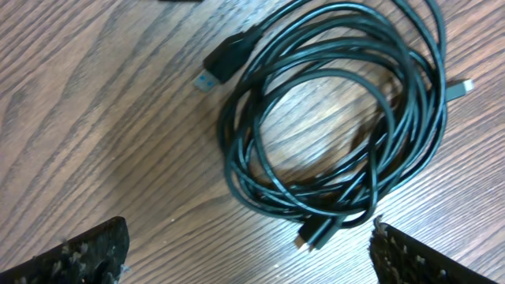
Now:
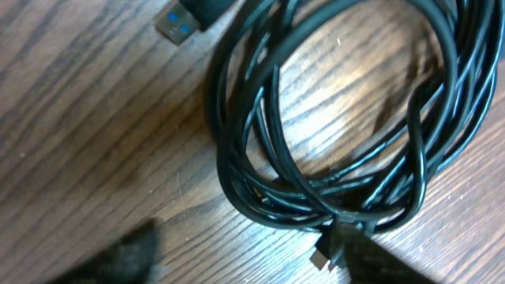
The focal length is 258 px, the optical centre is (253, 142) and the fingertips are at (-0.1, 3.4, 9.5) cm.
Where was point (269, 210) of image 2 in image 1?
[267, 204]
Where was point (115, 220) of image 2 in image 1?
[163, 203]
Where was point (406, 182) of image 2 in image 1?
[366, 192]
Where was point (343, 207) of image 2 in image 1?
[314, 205]
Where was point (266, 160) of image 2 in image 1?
[265, 169]
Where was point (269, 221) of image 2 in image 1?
[266, 212]
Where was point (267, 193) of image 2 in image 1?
[264, 193]
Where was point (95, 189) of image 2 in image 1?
[152, 182]
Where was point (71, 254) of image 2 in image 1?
[137, 223]
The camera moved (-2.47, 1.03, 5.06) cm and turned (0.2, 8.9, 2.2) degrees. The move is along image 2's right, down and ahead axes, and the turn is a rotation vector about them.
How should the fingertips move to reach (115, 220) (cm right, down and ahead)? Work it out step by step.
Match in image 1: (163, 203)
Lens distortion: small
With the camera's turn undone = (163, 203) rotated by (-0.2, -8.9, -2.2) degrees = (118, 213)
Disparity in y = 213 - 220 = -7 px, too small to triangulate
Depth by eye ≈ 11.9 cm
Right of the camera = (x - centre x) * depth / focal length = (115 - 253) * 11.9 / 258 = -6.4 cm
Down from the camera = (y - centre y) * depth / focal length = (220 - 142) * 11.9 / 258 = 3.6 cm
Offset = (right, down, depth) - fingertips = (-6.4, 3.6, 11.9) - (-0.1, 3.4, 9.5) = (-6.3, 0.2, 2.4) cm
Between the fingers? no
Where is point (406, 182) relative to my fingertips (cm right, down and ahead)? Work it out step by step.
Match in image 1: (366, 192)
Lens distortion: small
With the camera's turn undone = (366, 192) rotated by (-0.2, -8.9, -2.2) degrees = (323, 187)
Disparity in x = 323 - 406 = -83 px
Pixels from centre = 323 - 253 = 70 px
Depth = (focal length * move right - pixels from centre * move ahead) / disparity = (258 * (-2.47) - 70 * 5.06) / (-83) = (-637.26 - 354.2) / (-83) = -991.46 / (-83) = 11.9 cm
Right of the camera ≈ 7.2 cm
Down from the camera ≈ 1.9 cm
Offset = (right, down, depth) - fingertips = (7.2, 1.9, 11.9) - (-0.1, 3.4, 9.5) = (7.3, -1.5, 2.4) cm
Between the fingers? no
